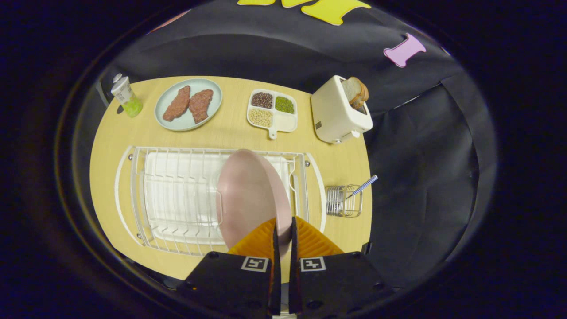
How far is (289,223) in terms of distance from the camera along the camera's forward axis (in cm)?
12.1

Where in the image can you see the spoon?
[363, 185]

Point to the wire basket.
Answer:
(343, 202)

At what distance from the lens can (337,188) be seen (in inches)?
16.35

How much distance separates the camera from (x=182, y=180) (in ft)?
0.879

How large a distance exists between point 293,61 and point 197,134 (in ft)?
1.440

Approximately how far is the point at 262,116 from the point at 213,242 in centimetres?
40.9

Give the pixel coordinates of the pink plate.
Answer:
[248, 195]

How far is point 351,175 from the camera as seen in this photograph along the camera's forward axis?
514 mm

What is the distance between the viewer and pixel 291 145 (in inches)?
16.77

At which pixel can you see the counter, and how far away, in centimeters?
[230,133], 35.4 centimeters

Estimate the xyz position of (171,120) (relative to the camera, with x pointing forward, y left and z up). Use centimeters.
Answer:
(27.4, 32.0, 13.4)

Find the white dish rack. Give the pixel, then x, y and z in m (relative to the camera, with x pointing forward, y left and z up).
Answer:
(177, 200), at (0.246, 0.255, -0.098)

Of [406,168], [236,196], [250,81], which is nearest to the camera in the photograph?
[236,196]

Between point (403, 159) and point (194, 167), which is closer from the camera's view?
point (194, 167)

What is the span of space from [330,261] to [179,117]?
17.62 inches

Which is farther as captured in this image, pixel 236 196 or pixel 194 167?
pixel 194 167

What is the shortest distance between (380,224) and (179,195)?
3.689 feet

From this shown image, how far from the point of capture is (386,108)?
2.273 ft

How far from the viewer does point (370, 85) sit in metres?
0.511

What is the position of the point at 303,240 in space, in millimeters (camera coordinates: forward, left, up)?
(96, -12, -70)

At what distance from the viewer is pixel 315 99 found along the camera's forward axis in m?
0.459
